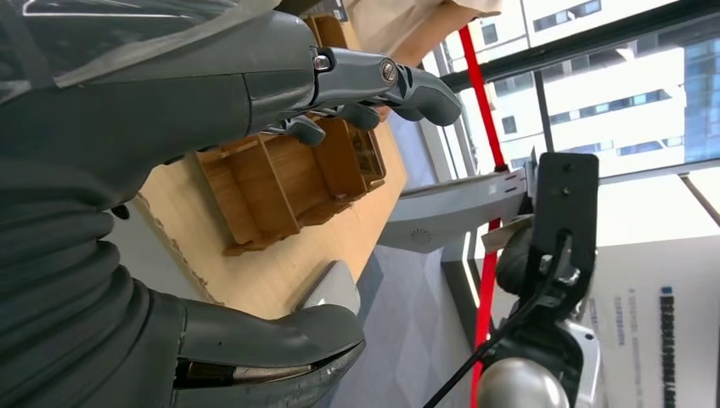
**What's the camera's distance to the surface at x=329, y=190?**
430 mm

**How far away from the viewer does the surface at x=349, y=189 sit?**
416 mm

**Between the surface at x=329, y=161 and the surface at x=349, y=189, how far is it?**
40 mm

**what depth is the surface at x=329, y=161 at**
414 mm

